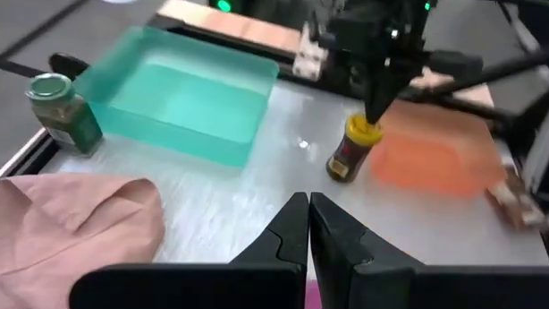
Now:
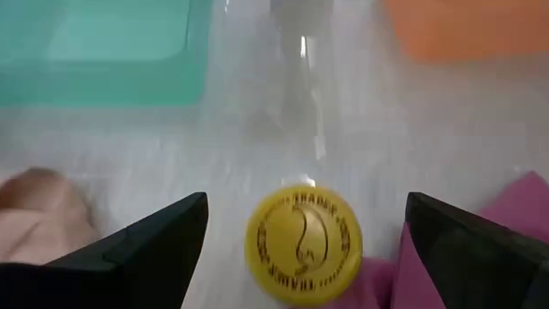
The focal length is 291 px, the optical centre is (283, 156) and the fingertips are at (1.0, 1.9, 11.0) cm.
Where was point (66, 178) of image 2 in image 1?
[157, 190]
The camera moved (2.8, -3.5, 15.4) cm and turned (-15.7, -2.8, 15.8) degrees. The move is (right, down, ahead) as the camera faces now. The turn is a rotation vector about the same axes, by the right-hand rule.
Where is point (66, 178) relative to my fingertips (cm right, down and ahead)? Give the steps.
Match in image 1: (157, 190)
Lens distortion: small
Without the rotation = (157, 190) rotated by (15.7, 2.8, -15.8) degrees = (177, 141)
Shift in x = 177 − 66 = 111 px
Pixels from centre = 177 − 283 = -106 px
Depth = (focal length × move right − pixels from centre × move ahead) / shift = (291 × 2.8 − (-106) × 15.4) / 111 = (814.8 − (-1632.4)) / 111 = 2447.2 / 111 = 22.0 cm
Right of the camera ≈ -16.7 cm
Down from the camera ≈ 1.7 cm
Offset = (right, down, depth) − fingertips = (-16.7, 1.7, 22.0) − (1.0, 1.9, 11.0) = (-17.7, -0.2, 11.0) cm
Would the fingertips close on that exact spot? no
